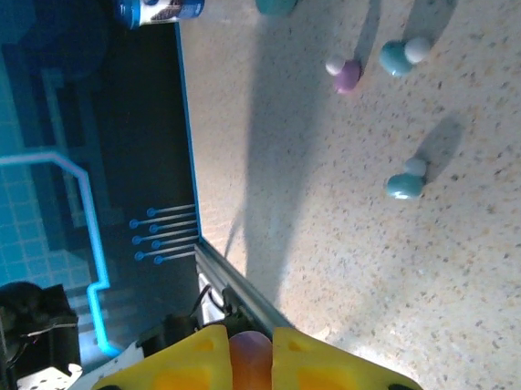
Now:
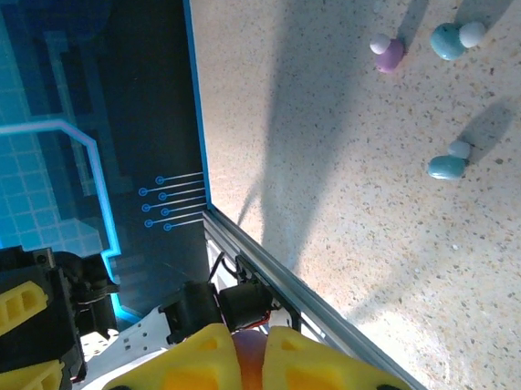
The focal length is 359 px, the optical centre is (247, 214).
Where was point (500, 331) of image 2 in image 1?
[471, 365]
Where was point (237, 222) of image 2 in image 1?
[224, 254]
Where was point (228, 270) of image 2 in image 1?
[215, 304]
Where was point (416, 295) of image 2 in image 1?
[388, 327]
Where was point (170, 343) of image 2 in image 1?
hidden
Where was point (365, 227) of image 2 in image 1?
[336, 254]
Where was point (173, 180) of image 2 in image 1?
[165, 213]
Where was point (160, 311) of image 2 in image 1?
[137, 346]
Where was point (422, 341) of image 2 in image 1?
hidden
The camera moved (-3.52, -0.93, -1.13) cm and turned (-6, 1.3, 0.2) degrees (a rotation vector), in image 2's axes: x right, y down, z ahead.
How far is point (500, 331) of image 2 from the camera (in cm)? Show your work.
In image 1: (471, 365)
Lens distortion: small
With the camera's turn undone = (471, 365) rotated by (6, -1.3, -0.2) degrees = (452, 320)
Shift in x = 452 - 500 = -48 px
Pixels from centre = 452 - 247 = 205 px
Depth = (focal length * move right - pixels from centre * move ahead) / shift = (359 * (-3.52) - 205 * (-1.13)) / (-48) = (-1263.68 - (-231.65)) / (-48) = -1032.03 / (-48) = 21.5 cm
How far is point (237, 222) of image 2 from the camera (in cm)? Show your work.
In image 1: (224, 254)
Lens distortion: small
With the camera's turn undone = (224, 254) rotated by (6, -1.3, -0.2) degrees = (216, 216)
Shift in x = 216 - 237 = -21 px
Pixels from centre = 216 - 247 = -31 px
Depth = (focal length * move right - pixels from centre * move ahead) / shift = (359 * (-3.52) - (-31) * (-1.13)) / (-21) = (-1263.68 - 35.03) / (-21) = -1298.71 / (-21) = 61.8 cm
